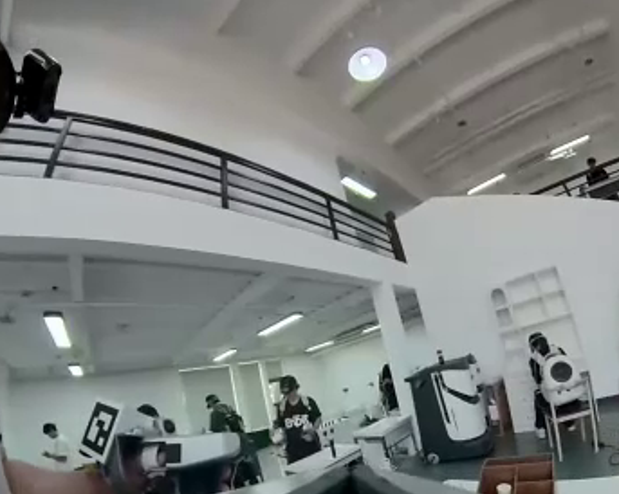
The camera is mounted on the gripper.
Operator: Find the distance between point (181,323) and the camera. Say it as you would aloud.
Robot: Three hundred ninety-seven centimetres
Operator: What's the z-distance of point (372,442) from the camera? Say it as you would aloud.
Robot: Two hundred forty-four centimetres
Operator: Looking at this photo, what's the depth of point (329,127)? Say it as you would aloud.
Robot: Four hundred seventy-seven centimetres
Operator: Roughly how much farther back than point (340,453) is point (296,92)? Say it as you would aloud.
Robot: Two hundred sixty-nine centimetres
